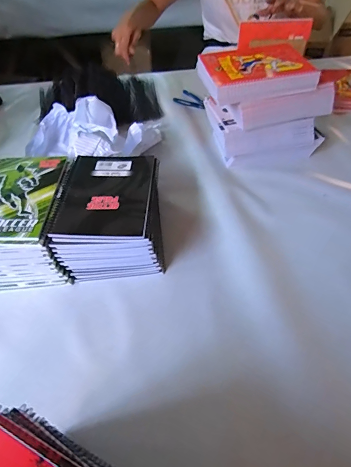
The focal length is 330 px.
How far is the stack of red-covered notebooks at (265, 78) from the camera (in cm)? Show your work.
Edge pixels: (199, 77), (319, 71)
Real size ≈ 23.6 cm
Size in the image = √((319 - 199)² + (77 - 71)²) = 120 px
Distance = focal length · real size / size in the image = 330 · 23.6 / 120 = 64.9 cm
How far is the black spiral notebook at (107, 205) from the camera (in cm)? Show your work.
Edge pixels: (48, 235), (156, 159)
Real size ≈ 22.5 cm
Size in the image = √((156 - 48)² + (235 - 159)²) = 132 px
Distance = focal length · real size / size in the image = 330 · 22.5 / 132 = 56.2 cm
